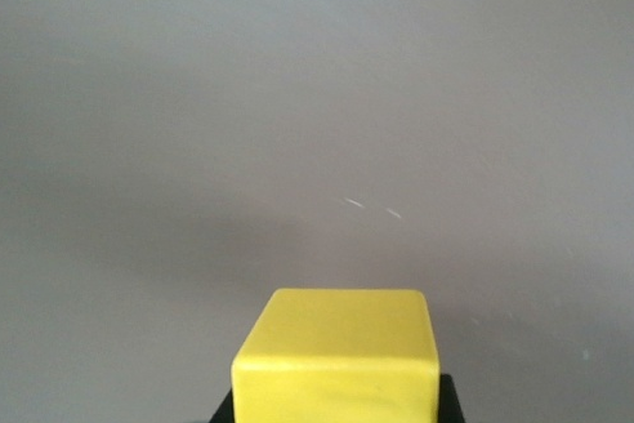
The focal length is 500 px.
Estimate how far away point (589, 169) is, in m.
0.260
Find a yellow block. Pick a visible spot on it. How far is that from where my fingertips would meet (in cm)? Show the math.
Where the fingertips would meet: pixel (349, 401), depth ~ 16.4 cm
Yellow block: pixel (336, 365), depth ~ 11.7 cm
Ahead = object depth - fingertip depth = 11.7 - 16.4 = -4.7 cm
Right of the fingertips ~ 0.0 cm
Down from the fingertips ~ -2.6 cm
Distance = sqrt(ahead**2 + right**2 + down**2) = sqrt((-4.7)**2 + 0.0**2 + (-2.6)**2) = 5.4 cm
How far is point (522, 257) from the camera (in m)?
0.271
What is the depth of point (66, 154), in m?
0.275
